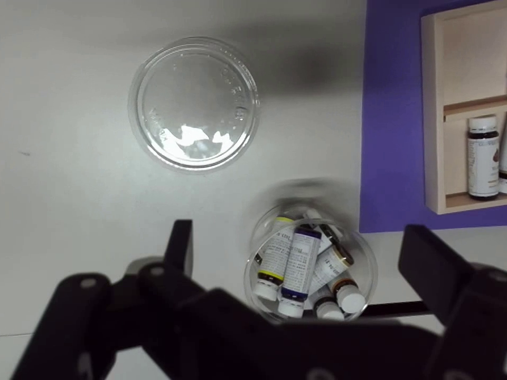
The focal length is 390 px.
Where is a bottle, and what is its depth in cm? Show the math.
Position in the image: (484, 135)
Opposite edges: (483, 116), (483, 200)
Span in pixels = 200 − 116 = 84 px
True span ≈ 7.8 cm
Depth = focal length × true span / span in pixels = 390 × 7.8 / 84 = 36.2 cm
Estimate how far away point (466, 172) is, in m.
0.381
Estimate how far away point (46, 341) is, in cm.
8.5
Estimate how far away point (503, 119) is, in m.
0.357
